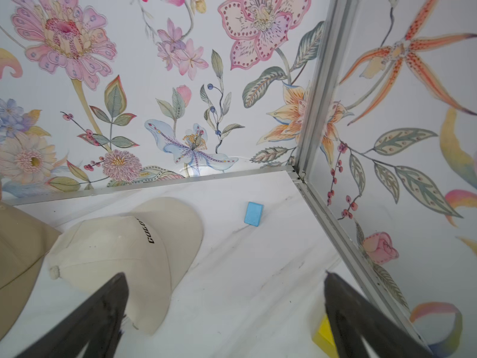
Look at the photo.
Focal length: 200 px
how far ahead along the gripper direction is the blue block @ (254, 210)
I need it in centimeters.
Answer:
26 centimeters
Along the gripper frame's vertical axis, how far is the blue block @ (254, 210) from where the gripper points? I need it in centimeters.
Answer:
15 centimeters down
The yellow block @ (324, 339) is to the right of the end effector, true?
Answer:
Yes
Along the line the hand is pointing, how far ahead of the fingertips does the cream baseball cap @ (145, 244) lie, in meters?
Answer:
0.15 meters
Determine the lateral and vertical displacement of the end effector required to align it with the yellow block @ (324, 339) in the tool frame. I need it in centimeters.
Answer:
12 centimeters right and 18 centimeters down
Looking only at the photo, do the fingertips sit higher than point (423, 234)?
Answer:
No
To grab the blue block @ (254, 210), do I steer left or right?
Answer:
Right
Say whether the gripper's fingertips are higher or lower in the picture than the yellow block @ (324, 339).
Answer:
Higher
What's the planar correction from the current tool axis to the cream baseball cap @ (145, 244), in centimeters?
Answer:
12 centimeters left and 13 centimeters down
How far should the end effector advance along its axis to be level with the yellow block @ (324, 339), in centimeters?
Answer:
7 centimeters
